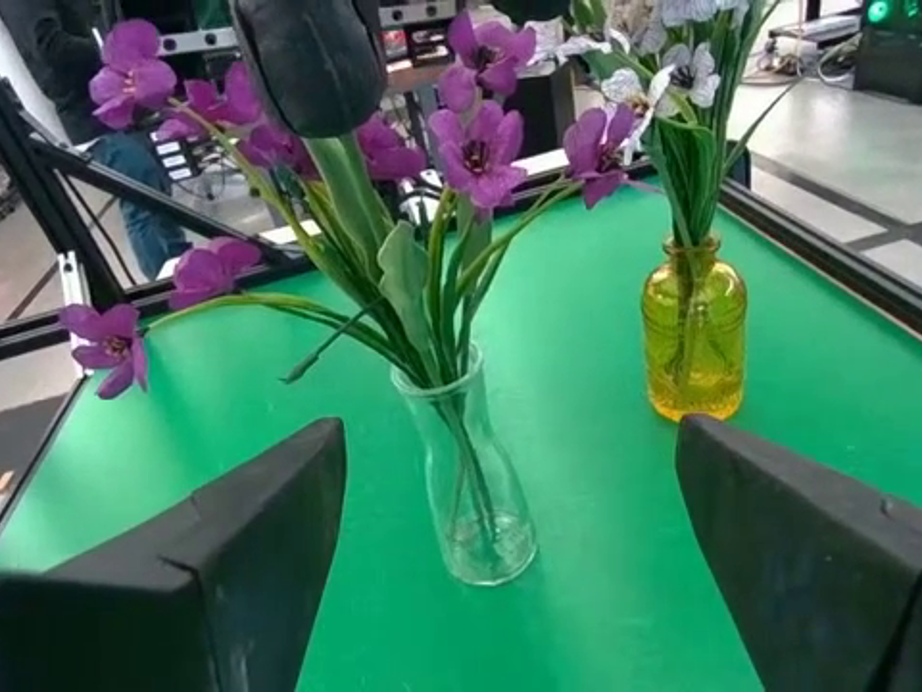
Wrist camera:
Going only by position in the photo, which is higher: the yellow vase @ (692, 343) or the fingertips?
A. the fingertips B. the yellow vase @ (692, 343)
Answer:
B
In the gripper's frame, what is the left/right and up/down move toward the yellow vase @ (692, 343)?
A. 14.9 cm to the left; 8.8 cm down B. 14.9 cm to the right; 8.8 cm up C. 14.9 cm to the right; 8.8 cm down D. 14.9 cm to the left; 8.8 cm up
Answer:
C
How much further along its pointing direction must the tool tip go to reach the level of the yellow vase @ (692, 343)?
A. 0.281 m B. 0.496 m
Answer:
A
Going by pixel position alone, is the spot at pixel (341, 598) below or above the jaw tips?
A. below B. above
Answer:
A
